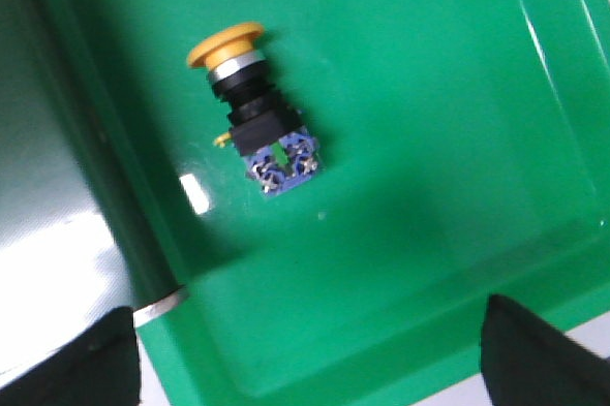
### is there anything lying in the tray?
yes, there's something lying in it.

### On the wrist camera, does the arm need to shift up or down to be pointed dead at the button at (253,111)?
up

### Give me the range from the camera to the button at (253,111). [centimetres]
23.2

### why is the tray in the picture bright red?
it isn't red, the tray is green.

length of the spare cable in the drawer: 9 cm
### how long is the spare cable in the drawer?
9 cm

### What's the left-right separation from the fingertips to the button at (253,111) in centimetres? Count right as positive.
-2.6

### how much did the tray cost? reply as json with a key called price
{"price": "can't tell from the photo"}

